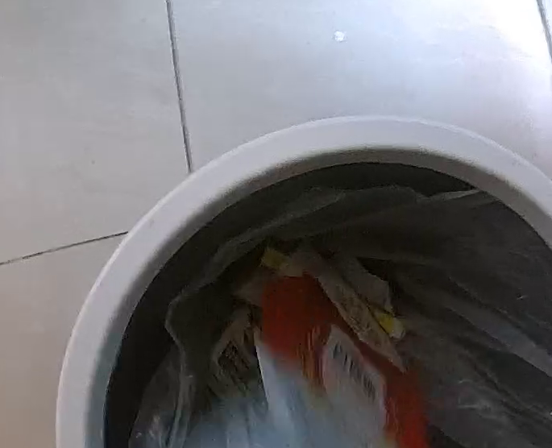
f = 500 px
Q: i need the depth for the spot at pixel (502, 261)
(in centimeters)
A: 22.5
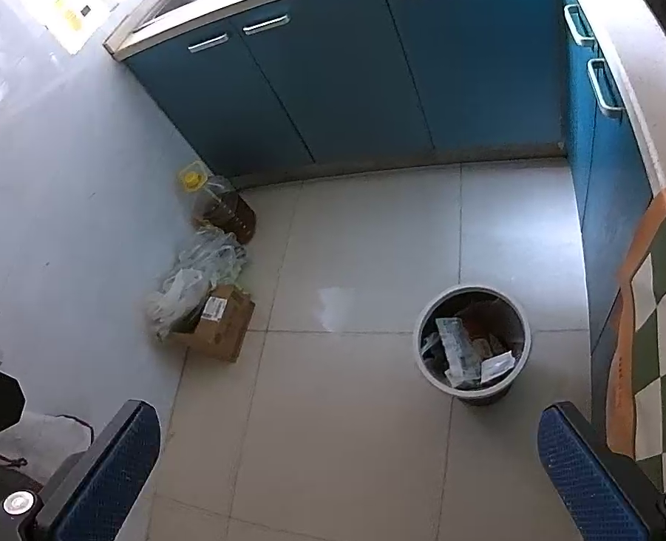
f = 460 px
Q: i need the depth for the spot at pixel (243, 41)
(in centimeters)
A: 111.5
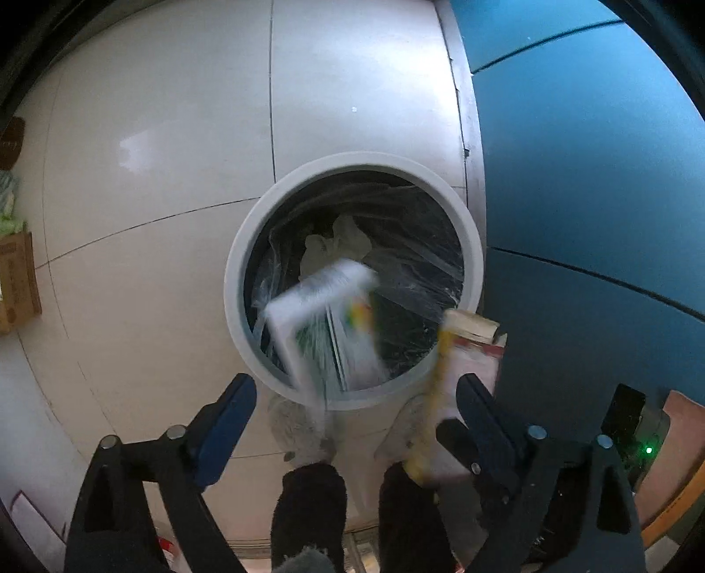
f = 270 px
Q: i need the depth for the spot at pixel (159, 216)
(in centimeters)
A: 37.2
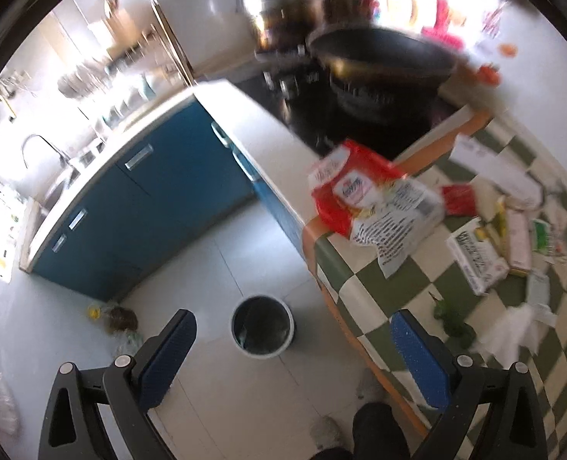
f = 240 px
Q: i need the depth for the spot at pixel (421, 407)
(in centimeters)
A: 21.8
